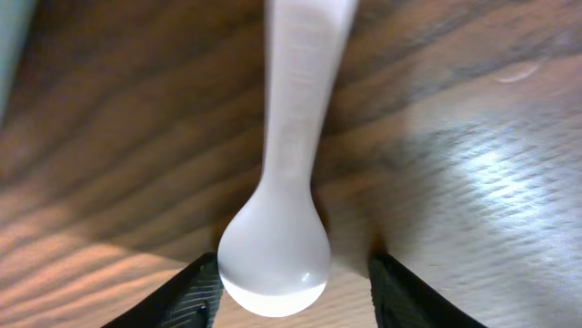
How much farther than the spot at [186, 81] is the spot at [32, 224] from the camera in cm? 2.5
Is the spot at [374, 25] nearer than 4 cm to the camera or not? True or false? False.
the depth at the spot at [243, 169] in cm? 8.0
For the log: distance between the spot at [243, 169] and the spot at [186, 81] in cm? 2.6
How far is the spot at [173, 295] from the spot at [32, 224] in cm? 6.5
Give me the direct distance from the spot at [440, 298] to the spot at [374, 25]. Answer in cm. 6.2
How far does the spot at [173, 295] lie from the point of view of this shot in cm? 6.7
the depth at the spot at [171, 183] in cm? 8.4
